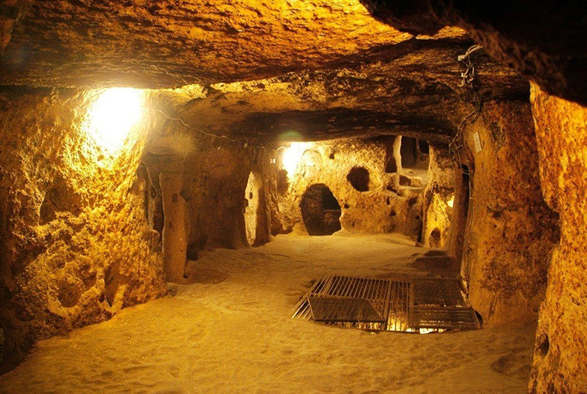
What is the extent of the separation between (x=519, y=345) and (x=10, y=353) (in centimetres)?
449

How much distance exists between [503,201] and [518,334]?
1.43 metres

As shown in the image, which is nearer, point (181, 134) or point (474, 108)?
point (474, 108)

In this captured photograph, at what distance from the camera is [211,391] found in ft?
10.2

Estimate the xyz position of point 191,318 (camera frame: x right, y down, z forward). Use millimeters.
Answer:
(-1168, 1385, 4691)

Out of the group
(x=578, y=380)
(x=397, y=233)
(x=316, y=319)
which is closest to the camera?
(x=578, y=380)

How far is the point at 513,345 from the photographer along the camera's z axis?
3895 mm

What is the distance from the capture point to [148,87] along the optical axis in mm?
3559

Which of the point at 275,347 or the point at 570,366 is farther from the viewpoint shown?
the point at 275,347

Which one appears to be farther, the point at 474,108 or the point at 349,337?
the point at 474,108

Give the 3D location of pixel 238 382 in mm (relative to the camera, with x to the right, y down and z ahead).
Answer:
(-440, 1473, 3270)

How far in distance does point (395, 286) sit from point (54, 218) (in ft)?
15.7

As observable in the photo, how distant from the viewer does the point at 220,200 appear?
8.80m

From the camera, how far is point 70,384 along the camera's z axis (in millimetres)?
3133

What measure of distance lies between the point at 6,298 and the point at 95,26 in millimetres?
2511

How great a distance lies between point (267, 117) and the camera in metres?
6.78

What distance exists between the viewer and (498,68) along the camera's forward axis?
12.6ft

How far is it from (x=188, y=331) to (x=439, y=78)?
3751 mm

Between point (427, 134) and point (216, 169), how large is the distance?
432 centimetres

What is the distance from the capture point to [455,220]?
7.56m

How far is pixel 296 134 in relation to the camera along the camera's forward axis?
28.5 ft

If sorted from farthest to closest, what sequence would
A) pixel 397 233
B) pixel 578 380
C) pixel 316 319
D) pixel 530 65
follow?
1. pixel 397 233
2. pixel 316 319
3. pixel 578 380
4. pixel 530 65

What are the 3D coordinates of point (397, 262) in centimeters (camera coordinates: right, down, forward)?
(204, 128, 809)
